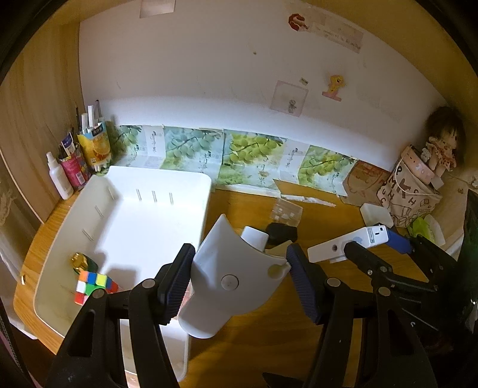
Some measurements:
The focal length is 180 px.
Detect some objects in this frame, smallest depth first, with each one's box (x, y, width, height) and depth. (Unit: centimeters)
black object: [265, 223, 33, 23], 32.6 cm
yellow pouch: [78, 123, 33, 47], 33.7 cm

